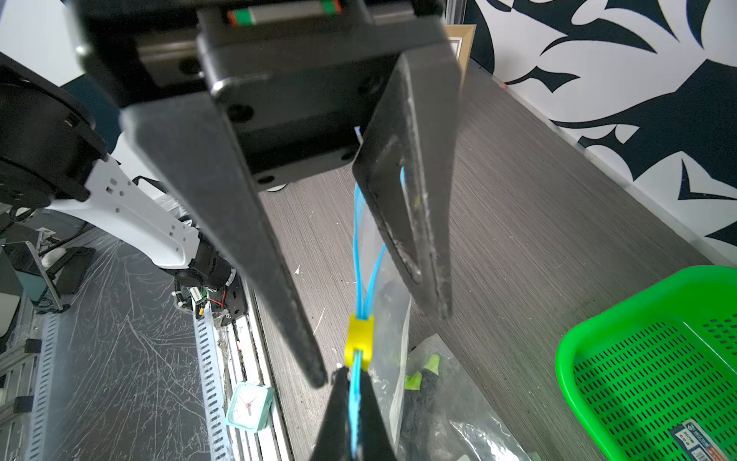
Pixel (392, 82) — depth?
around 8.2 centimeters

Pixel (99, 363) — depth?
around 54.8 centimeters

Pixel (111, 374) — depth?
around 53.1 centimeters

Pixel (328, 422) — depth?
around 6.7 centimeters

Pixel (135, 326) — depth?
around 56.7 centimeters

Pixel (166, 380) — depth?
around 50.1 centimeters

